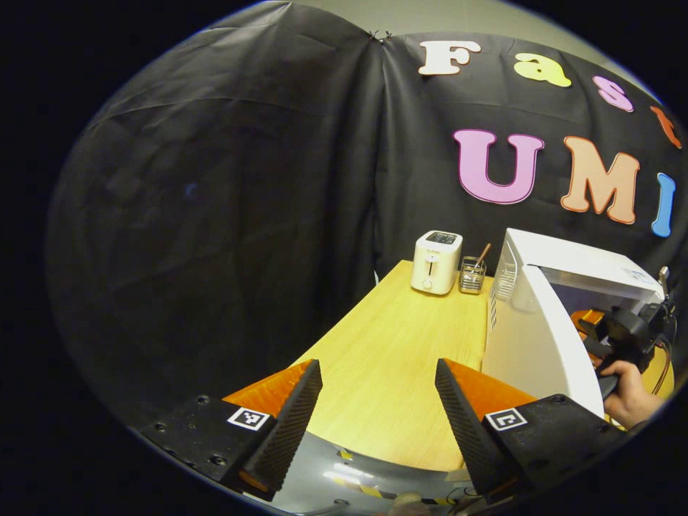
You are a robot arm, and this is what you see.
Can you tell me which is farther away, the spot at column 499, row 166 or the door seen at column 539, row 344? The spot at column 499, row 166 is the more distant one.
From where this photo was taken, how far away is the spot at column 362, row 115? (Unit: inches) About 27.0 in from the camera.
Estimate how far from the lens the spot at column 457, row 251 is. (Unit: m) Looks like 0.584 m.
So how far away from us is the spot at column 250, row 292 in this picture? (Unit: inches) Somewhere near 21.2 in.
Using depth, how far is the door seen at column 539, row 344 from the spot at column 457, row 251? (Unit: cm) Best guess: 47.1 cm.
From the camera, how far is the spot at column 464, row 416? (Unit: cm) 6.7 cm.
